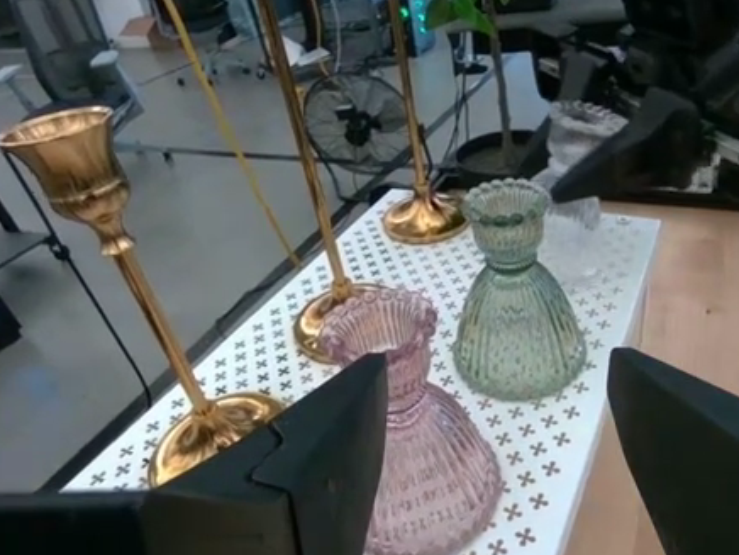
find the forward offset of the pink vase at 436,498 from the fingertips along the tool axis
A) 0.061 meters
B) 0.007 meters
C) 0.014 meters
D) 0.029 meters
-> A
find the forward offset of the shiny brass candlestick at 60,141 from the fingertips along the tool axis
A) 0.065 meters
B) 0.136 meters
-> A
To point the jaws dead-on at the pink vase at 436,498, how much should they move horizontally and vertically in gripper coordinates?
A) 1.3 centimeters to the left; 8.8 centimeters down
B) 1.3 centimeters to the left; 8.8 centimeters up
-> A
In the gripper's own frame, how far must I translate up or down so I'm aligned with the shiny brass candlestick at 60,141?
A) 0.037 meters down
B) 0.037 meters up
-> B
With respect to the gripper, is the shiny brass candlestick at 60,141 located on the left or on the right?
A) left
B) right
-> A
